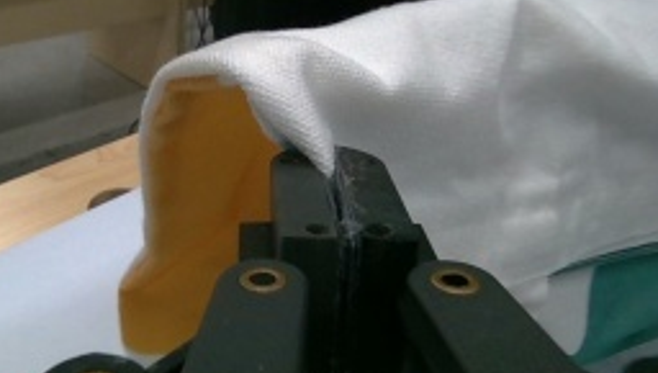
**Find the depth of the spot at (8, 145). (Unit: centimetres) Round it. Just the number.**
161

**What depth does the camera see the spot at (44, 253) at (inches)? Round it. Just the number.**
14

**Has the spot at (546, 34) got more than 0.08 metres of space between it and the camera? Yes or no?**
Yes.

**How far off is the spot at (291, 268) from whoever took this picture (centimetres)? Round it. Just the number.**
8

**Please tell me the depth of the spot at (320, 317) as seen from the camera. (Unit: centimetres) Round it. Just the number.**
9

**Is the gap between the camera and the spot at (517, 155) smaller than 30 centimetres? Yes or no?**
Yes.

